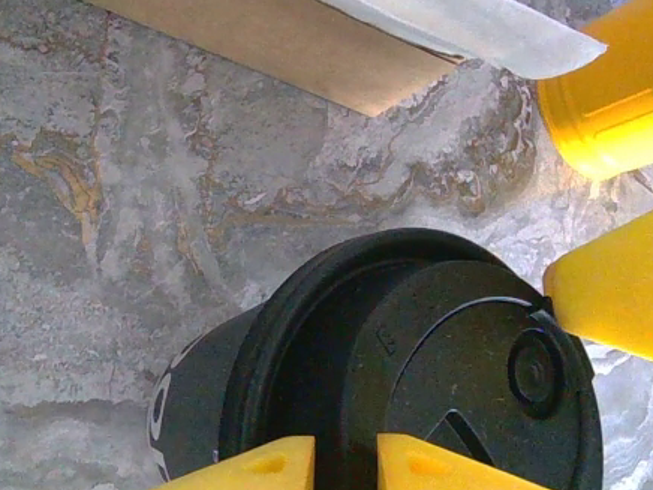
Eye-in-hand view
Query: I need the actual distance from point (354, 59) to point (469, 424), not the on-screen one. Give it in inches. Return JSON.
Result: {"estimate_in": 6.1}
Query: From the camera's point of view, how much farther is point (652, 412) than point (292, 29)? Give it in inches. Return JSON.
Result: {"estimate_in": 5.4}
Query: distance point (652, 412) and point (292, 29)
Give it in inches. Return JSON.
Result: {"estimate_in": 12.0}
